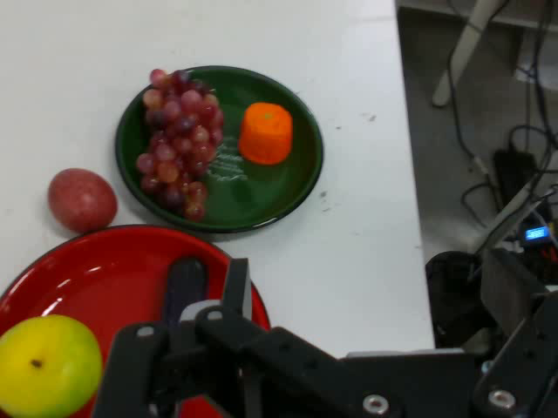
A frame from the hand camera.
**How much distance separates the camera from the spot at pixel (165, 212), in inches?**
20.2 in.

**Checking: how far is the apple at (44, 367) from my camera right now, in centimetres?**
39.5 cm.

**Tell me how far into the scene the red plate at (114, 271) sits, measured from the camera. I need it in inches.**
19.7 in.

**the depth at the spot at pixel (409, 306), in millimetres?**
523 mm.

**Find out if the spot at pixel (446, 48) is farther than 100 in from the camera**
No.

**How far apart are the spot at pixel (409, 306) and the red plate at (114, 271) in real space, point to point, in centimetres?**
28.7 cm.

